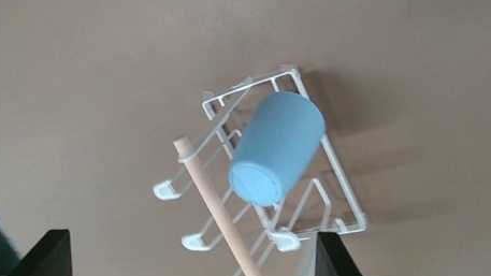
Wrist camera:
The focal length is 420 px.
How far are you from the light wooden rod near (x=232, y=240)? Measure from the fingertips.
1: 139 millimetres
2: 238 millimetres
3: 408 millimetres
2

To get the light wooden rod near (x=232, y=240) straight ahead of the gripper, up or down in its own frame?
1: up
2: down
2

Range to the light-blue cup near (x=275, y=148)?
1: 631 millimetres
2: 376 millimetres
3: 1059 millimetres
2

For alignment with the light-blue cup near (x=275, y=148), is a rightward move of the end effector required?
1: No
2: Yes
2

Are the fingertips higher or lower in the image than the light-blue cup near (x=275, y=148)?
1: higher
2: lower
2

